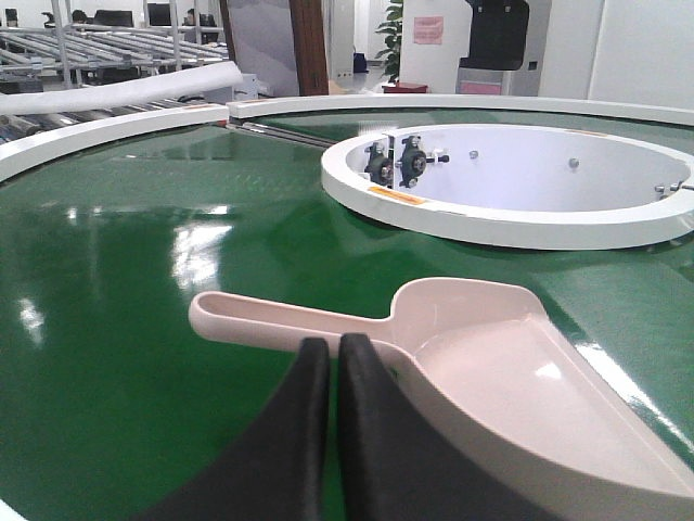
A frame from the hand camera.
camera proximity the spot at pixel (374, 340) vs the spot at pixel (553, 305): the spot at pixel (374, 340)
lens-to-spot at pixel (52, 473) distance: 30.3 centimeters
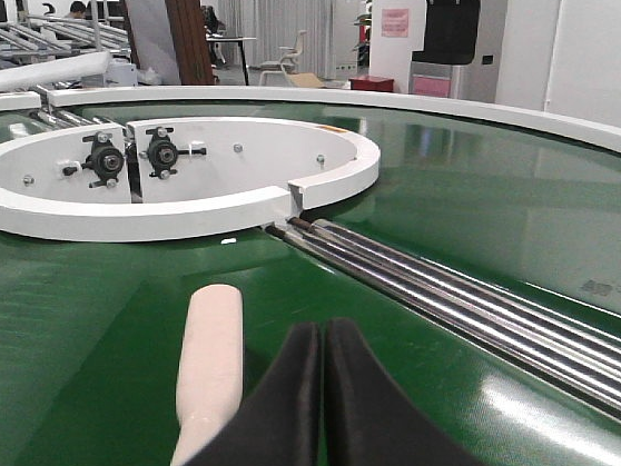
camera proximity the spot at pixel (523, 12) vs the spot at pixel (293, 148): the spot at pixel (293, 148)
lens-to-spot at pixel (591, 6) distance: 295.5 centimeters
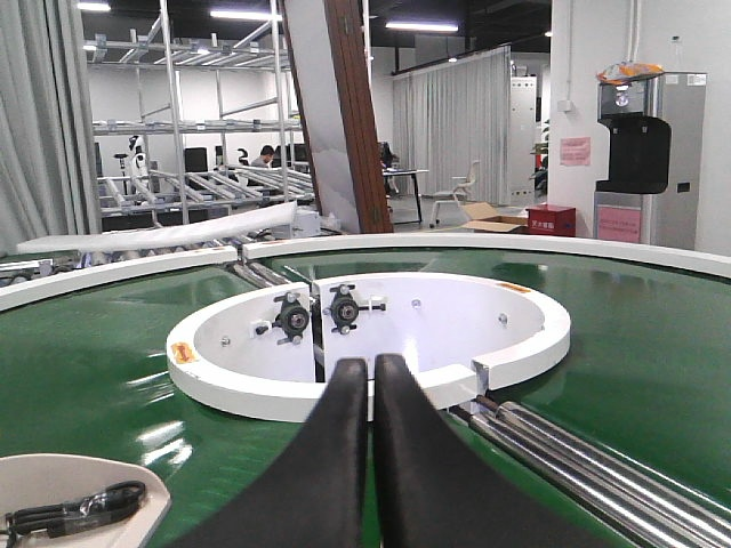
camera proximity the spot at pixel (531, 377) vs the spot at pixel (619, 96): the spot at pixel (531, 377)
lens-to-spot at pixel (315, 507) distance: 6.5 centimeters
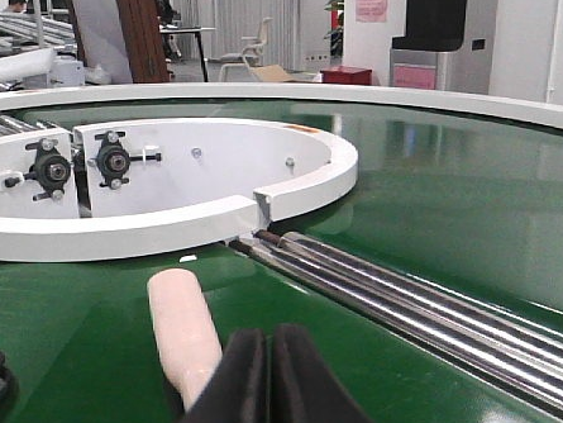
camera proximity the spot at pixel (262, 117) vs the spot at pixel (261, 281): the spot at pixel (261, 281)
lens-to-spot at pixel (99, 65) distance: 225.6 centimeters
